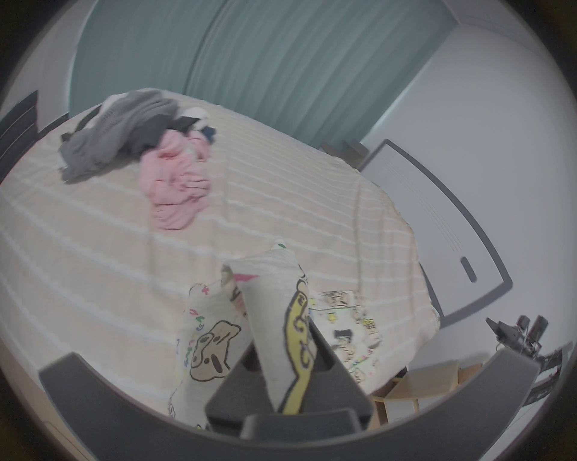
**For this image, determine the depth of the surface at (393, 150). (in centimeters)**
Looking through the camera, the surface at (393, 150) is about 110.1 centimeters away.

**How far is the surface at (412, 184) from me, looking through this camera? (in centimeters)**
The camera sees the surface at (412, 184) at a depth of 91.8 centimeters.

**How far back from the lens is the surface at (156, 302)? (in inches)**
Along the camera's viewing axis, the surface at (156, 302) is 6.8 inches out.

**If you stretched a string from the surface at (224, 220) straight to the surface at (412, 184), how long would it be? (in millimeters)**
The actual distance between the surface at (224, 220) and the surface at (412, 184) is close to 1243 millimeters.

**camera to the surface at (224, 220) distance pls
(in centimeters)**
The depth of the surface at (224, 220) is 32.6 centimeters.

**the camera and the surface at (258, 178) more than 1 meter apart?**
No

